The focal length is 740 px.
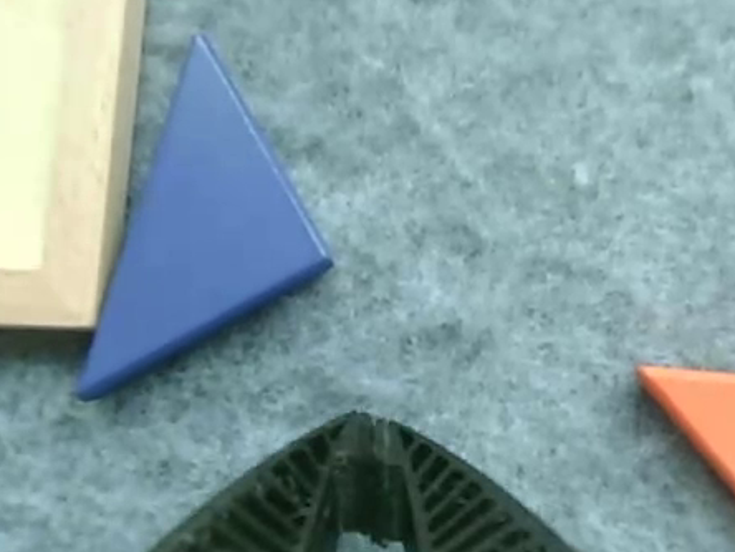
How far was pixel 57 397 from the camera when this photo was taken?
0.442 ft

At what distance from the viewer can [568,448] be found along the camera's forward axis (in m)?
0.13

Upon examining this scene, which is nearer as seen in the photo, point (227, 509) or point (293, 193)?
point (227, 509)

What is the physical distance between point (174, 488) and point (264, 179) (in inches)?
2.17

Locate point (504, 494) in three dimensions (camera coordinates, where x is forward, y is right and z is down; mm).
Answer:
(103, 19, 31)

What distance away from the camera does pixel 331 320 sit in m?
0.13

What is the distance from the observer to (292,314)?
0.14m

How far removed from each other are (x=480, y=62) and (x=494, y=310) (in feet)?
0.15

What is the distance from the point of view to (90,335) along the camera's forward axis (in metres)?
0.14

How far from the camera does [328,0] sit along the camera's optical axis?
144mm

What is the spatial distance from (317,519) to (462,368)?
43 mm

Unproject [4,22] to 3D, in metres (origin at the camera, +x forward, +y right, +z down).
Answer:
(0.144, -0.066, -0.046)

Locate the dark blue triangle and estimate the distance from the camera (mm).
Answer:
(197, 229), 129 mm

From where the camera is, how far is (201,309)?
12.7 cm

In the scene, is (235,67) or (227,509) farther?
(235,67)

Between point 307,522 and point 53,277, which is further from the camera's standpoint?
point 53,277

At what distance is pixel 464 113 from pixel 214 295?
0.185 ft

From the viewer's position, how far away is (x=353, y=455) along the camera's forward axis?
111mm
